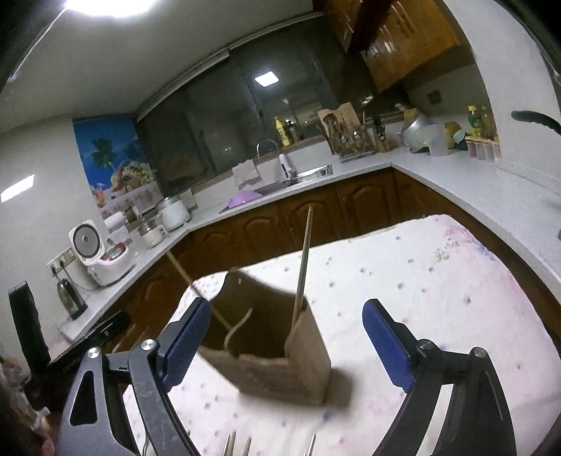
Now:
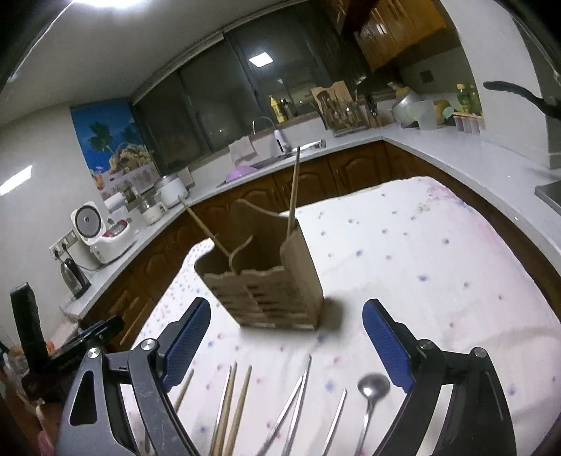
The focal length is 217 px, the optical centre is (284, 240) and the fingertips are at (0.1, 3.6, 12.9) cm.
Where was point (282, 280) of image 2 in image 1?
[287, 369]
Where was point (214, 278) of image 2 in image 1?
[209, 354]
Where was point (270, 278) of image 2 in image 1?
[273, 367]
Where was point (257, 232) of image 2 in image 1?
[258, 305]
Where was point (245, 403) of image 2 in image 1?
out of view
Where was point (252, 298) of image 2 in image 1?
[253, 375]
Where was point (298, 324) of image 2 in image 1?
[302, 398]
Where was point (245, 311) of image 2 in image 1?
[244, 381]
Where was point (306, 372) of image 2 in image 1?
[309, 449]
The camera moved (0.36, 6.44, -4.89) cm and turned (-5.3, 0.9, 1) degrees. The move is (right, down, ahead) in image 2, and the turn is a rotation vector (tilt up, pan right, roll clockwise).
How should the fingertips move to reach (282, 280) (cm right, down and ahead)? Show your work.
Same point in image 1: (287, 369)
Lens distortion: too large to triangulate
Depth by eye ≈ 24.4 cm
Right of the camera = (x - centre x) × depth / focal length = (282 - 284) × 24.4 / 217 = -0.2 cm
Down from the camera = (y - centre y) × depth / focal length = (280 - 240) × 24.4 / 217 = 4.5 cm
From the fingertips = (right, down, depth) - fingertips = (-0.2, 4.5, 24.4) - (0.1, 3.6, 12.9) = (-0.3, 0.9, 11.5) cm
If I closed now, would that point be between the fingertips? no
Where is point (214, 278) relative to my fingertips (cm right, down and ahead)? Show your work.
Same point in image 1: (209, 354)
Lens distortion: too large to triangulate
Depth by eye ≈ 28.1 cm
Right of the camera ≈ -9.7 cm
Down from the camera ≈ 5.1 cm
From the fingertips = (right, down, depth) - fingertips = (-9.7, 5.1, 28.1) - (0.1, 3.6, 12.9) = (-9.8, 1.5, 15.2) cm
If I closed now, would that point be between the fingertips? no
